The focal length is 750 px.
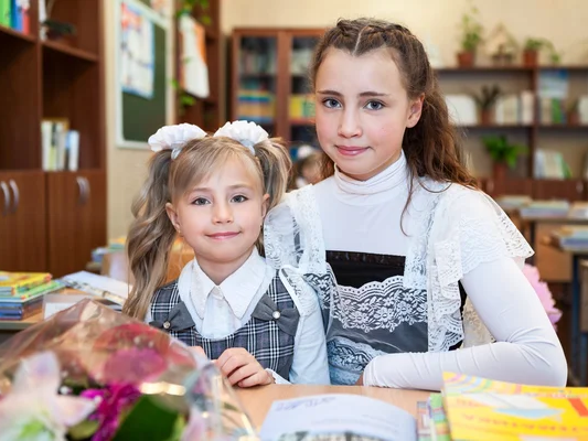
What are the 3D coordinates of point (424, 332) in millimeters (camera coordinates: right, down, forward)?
(265, 228, 1524)

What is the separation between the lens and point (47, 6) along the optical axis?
12.8 ft

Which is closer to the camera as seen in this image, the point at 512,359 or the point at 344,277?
the point at 512,359

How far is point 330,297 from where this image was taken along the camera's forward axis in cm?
160

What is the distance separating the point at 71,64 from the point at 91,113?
0.28m

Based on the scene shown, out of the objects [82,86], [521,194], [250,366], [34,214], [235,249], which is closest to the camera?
[250,366]

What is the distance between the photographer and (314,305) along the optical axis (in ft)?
5.10

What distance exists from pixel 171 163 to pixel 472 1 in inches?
247

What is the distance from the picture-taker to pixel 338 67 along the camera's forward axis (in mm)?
1460

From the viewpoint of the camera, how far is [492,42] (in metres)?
7.12

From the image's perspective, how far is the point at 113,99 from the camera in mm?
4315

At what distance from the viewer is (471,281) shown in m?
1.37

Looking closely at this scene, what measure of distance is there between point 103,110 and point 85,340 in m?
3.40

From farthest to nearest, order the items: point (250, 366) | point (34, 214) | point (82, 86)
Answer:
point (82, 86)
point (34, 214)
point (250, 366)

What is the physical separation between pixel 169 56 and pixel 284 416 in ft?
15.9

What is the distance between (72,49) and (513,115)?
4.50 m

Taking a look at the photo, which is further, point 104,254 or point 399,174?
point 104,254

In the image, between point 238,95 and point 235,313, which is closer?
point 235,313

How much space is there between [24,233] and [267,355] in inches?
77.8

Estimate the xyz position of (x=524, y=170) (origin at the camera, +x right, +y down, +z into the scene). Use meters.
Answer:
(2.22, -0.48, 7.22)

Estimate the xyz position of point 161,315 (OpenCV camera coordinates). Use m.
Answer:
(-0.27, 0.19, 1.51)

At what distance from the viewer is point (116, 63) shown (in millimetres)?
4312

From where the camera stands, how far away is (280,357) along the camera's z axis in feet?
4.85
